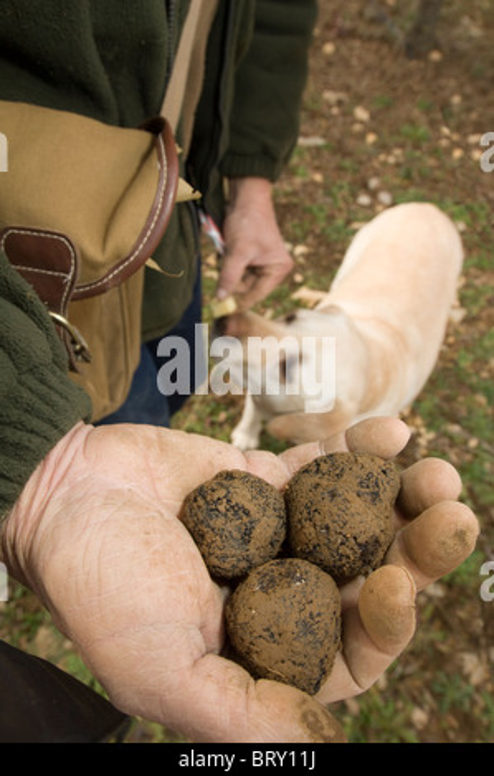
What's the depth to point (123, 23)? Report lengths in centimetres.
That's 101.7 cm.
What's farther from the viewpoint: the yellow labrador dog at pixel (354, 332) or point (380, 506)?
The farther one is the yellow labrador dog at pixel (354, 332).
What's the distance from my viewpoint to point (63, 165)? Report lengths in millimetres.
1013 mm.
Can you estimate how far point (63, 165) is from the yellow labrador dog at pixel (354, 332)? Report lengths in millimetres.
Around 711 mm, point to point.
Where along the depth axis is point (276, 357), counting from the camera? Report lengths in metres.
Close to 1.506 m.
